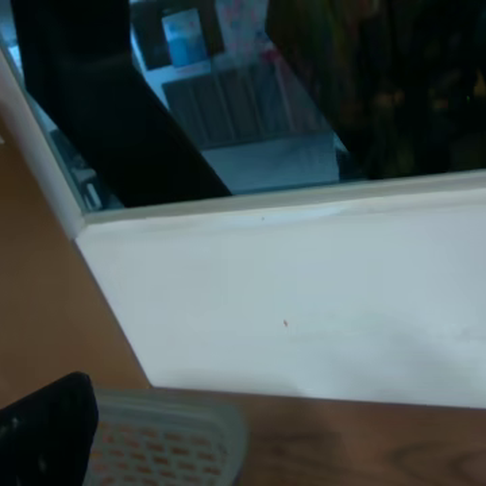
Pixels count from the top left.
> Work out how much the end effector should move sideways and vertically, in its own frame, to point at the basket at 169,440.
Left by 139 millimeters, then down by 322 millimeters.
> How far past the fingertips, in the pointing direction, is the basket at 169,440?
Approx. 254 millimeters.
